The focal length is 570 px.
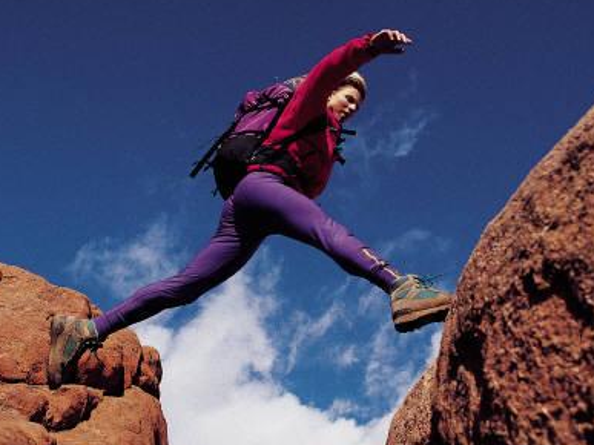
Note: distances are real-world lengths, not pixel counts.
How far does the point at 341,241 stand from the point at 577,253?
2399 millimetres

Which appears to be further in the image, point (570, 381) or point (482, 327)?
point (482, 327)

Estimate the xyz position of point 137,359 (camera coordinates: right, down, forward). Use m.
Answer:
(-2.51, 2.17, 9.18)

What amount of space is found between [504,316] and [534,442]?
0.58 m

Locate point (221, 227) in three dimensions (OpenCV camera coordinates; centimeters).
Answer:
(-73, 5, 568)

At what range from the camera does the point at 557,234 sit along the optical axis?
2435mm

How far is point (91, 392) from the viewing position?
754 centimetres

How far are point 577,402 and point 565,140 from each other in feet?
4.17

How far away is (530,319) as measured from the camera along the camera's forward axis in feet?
8.10

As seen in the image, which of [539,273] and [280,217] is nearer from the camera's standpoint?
[539,273]

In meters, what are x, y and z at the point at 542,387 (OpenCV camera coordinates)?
(1.01, 0.68, 2.31)

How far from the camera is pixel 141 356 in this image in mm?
9450

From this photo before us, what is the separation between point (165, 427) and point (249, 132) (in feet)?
19.0

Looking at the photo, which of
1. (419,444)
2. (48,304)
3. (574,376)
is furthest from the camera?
(48,304)

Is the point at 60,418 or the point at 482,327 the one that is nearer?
the point at 482,327

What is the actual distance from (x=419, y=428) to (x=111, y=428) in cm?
492

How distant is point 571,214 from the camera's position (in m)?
2.40

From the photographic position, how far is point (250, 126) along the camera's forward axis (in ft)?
18.6

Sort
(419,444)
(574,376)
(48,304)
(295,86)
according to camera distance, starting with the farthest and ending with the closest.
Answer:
(48,304) → (295,86) → (419,444) → (574,376)

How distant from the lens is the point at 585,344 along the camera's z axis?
214 cm

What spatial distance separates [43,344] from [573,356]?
6712 mm

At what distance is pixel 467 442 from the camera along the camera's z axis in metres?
2.78

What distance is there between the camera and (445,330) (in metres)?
3.41
